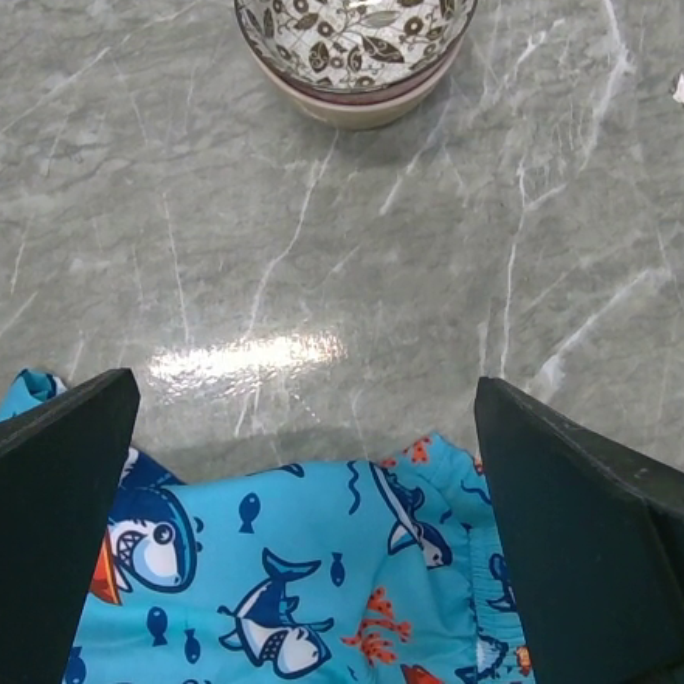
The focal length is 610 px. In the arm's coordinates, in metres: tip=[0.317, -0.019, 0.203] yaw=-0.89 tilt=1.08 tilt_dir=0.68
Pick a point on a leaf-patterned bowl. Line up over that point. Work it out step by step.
Leaf-patterned bowl: at (352, 20)
Going straight down, the gripper lands at: (320, 416)
Gap right in the image ≈ 0.015 m
Gap up in the image ≈ 0.214 m
Image right, in the arm's axes = (cos(yaw), sin(yaw)) = (cos(-0.89), sin(-0.89)) = (0.629, -0.777)
Image up, in the arm's axes = (-sin(yaw), cos(yaw)) = (0.777, 0.629)
Move = gap right × image right + gap up × image up = 0.015 × (0.629, -0.777) + 0.214 × (0.777, 0.629) = (0.176, 0.123) m
Goal = tip + move = (0.317, -0.019) + (0.176, 0.123) = (0.493, 0.104) m
Length of the move = √(0.176² + 0.123²) = 0.215 m
Lined up before moving (within 0.02 m)? 0.215 ≥ 0.02, so no
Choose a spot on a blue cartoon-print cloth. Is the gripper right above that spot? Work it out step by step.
Blue cartoon-print cloth: at (315, 571)
Going straight down, the gripper lands at: (320, 416)
Gap right in the image ≈ 0.000 m
Gap up in the image ≈ -0.070 m
Image right, in the arm's axes = (cos(yaw), sin(yaw)) = (cos(-0.89), sin(-0.89)) = (0.629, -0.777)
Image up, in the arm's axes = (-sin(yaw), cos(yaw)) = (0.777, 0.629)
Move = gap right × image right + gap up × image up = 0.000 × (0.629, -0.777) + (-0.070) × (0.777, 0.629) = (-0.054, -0.044) m
Goal = tip + move = (0.317, -0.019) + (-0.054, -0.044) = (0.263, -0.063) m
Length of the move = √((-0.054)² + (-0.044)²) = 0.070 m
Lined up (within 0.02 m)? 0.070 ≥ 0.02, so no
